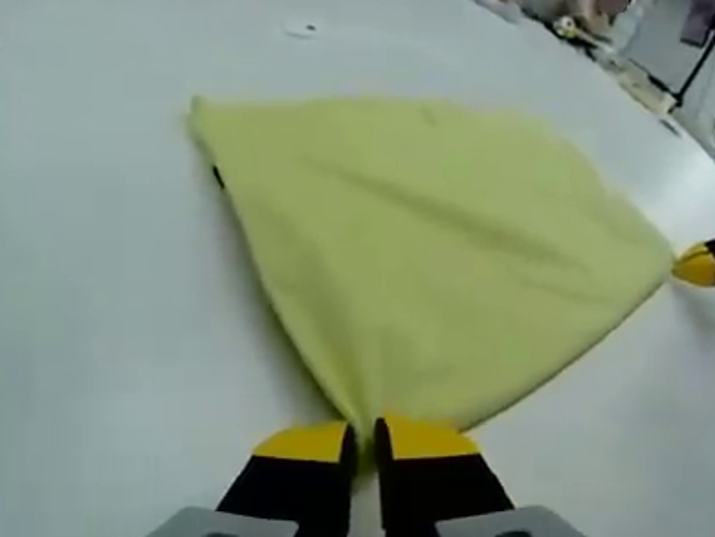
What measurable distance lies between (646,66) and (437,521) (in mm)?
5195

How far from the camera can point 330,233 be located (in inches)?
6.79

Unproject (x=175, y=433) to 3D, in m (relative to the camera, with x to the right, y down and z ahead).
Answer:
(-0.063, 0.057, 0.115)

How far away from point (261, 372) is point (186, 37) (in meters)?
0.304

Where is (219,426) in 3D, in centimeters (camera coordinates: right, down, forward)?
(-4.8, 5.5, 12.2)

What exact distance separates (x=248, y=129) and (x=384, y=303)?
12.8 cm

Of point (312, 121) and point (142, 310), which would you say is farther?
point (312, 121)

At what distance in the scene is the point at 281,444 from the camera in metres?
0.095

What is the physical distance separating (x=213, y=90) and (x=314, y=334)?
0.193 meters

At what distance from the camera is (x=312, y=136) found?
215 millimetres

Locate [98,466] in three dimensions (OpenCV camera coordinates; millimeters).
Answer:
(-87, 68, 97)

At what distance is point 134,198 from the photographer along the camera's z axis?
16.6cm

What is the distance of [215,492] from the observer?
10.8 cm

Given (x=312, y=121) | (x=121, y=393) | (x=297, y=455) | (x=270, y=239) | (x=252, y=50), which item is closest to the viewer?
(x=297, y=455)

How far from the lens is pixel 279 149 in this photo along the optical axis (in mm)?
200

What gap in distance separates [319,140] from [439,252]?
0.094 metres

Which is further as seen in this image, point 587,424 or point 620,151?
point 620,151

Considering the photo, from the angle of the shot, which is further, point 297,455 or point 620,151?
point 620,151

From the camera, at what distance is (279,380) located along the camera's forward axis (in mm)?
140

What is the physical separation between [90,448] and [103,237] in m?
0.092

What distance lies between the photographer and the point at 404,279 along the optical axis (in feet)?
0.561

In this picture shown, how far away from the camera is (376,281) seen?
0.164 meters

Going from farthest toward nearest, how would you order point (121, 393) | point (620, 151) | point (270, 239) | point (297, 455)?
point (620, 151), point (270, 239), point (121, 393), point (297, 455)
